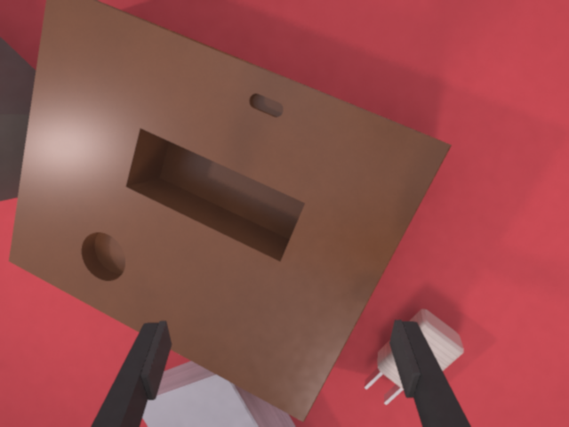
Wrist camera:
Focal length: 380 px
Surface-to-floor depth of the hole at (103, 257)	0.3 inches
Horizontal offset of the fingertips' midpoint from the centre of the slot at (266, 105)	2.8 inches
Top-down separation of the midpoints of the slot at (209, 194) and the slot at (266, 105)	1.7 inches
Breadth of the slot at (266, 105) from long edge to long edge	0.2 inches
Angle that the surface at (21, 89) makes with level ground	90°
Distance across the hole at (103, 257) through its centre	1.0 inches
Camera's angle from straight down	21°
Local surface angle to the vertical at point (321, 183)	90°
